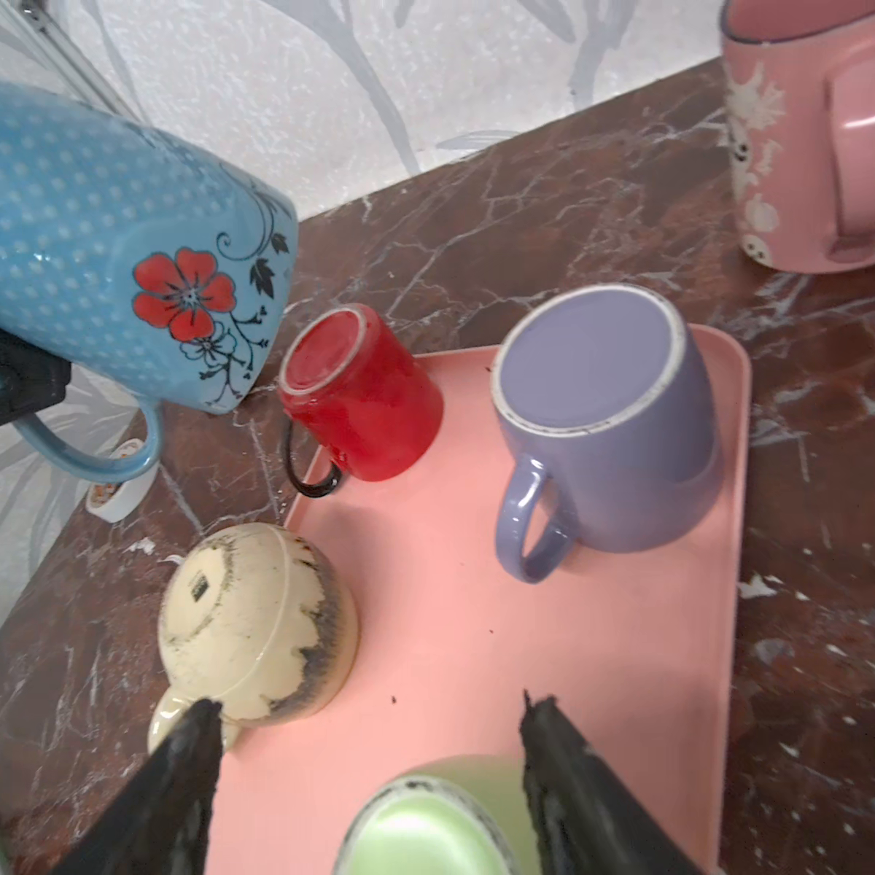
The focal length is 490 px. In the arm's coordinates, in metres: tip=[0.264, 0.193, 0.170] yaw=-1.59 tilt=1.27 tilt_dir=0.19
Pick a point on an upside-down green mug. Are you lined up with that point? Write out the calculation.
Upside-down green mug: at (433, 826)
Going straight down, the gripper lands at: (487, 775)
Offset right in the picture ≈ -0.015 m
Offset up in the picture ≈ -0.009 m
Picture right, in the arm's axes = (cos(yaw), sin(yaw)) = (cos(-1.59), sin(-1.59)) = (-0.019, -1.000)
Picture up, in the arm's axes = (-sin(yaw), cos(yaw)) = (1.000, -0.019)
Move = offset right * picture right + offset up * picture up = -0.015 * (-0.019, -1.000) + (-0.009) * (1.000, -0.019) = (-0.009, 0.015) m
Target = tip + move = (0.264, 0.193) + (-0.009, 0.015) = (0.255, 0.208) m
Distance to move = sqrt((-0.009)^2 + 0.015^2) = 0.017 m
Lined up (within 0.02 m)? 0.017 < 0.02, so yes
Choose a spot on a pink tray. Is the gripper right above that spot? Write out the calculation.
Pink tray: at (630, 644)
Going straight down, the gripper lands at: (487, 775)
Offset right in the picture ≈ 0.035 m
Offset up in the picture ≈ 0.056 m
Picture right, in the arm's axes = (cos(yaw), sin(yaw)) = (cos(-1.59), sin(-1.59)) = (-0.019, -1.000)
Picture up, in the arm's axes = (-sin(yaw), cos(yaw)) = (1.000, -0.019)
Move = offset right * picture right + offset up * picture up = 0.035 * (-0.019, -1.000) + 0.056 * (1.000, -0.019) = (0.055, -0.036) m
Target = tip + move = (0.264, 0.193) + (0.055, -0.036) = (0.319, 0.157) m
Distance to move = sqrt(0.055^2 + (-0.036)^2) = 0.066 m
Lined up (within 0.02 m)? 0.066 >= 0.02, so no
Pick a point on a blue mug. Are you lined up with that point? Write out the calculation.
Blue mug: at (78, 235)
Going straight down, the gripper lands at: (487, 775)
Offset right in the picture ≈ -0.041 m
Offset up in the picture ≈ 0.104 m
Picture right, in the arm's axes = (cos(yaw), sin(yaw)) = (cos(-1.59), sin(-1.59)) = (-0.019, -1.000)
Picture up, in the arm's axes = (-sin(yaw), cos(yaw)) = (1.000, -0.019)
Move = offset right * picture right + offset up * picture up = -0.041 * (-0.019, -1.000) + 0.104 * (1.000, -0.019) = (0.105, 0.039) m
Target = tip + move = (0.264, 0.193) + (0.105, 0.039) = (0.369, 0.232) m
Distance to move = sqrt(0.105^2 + 0.039^2) = 0.112 m
Lined up (within 0.02 m)? 0.112 >= 0.02, so no
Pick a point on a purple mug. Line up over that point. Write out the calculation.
Purple mug: at (608, 424)
Going straight down, the gripper lands at: (487, 775)
Offset right in the picture ≈ 0.061 m
Offset up in the picture ≈ 0.096 m
Picture right, in the arm's axes = (cos(yaw), sin(yaw)) = (cos(-1.59), sin(-1.59)) = (-0.019, -1.000)
Picture up, in the arm's axes = (-sin(yaw), cos(yaw)) = (1.000, -0.019)
Move = offset right * picture right + offset up * picture up = 0.061 * (-0.019, -1.000) + 0.096 * (1.000, -0.019) = (0.095, -0.063) m
Target = tip + move = (0.264, 0.193) + (0.095, -0.063) = (0.359, 0.130) m
Distance to move = sqrt(0.095^2 + (-0.063)^2) = 0.114 m
Lined up before the move (within 0.02 m)? 0.114 >= 0.02, so no
